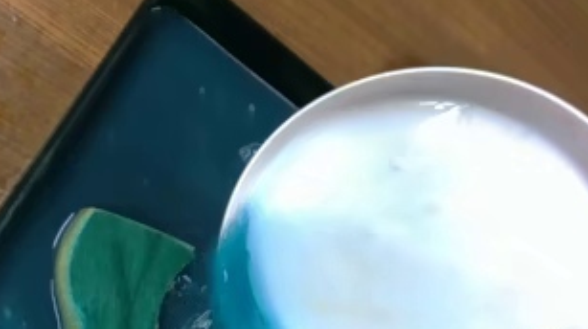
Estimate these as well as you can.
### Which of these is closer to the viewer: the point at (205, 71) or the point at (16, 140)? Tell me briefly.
Closer: the point at (16, 140)

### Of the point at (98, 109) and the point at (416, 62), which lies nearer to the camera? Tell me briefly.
The point at (98, 109) is nearer.

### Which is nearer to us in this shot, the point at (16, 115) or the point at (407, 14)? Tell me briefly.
The point at (16, 115) is the nearer one.

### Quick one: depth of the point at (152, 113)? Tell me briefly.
It's roughly 0.368 metres from the lens.

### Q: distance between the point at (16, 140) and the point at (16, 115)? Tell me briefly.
~0.014 metres

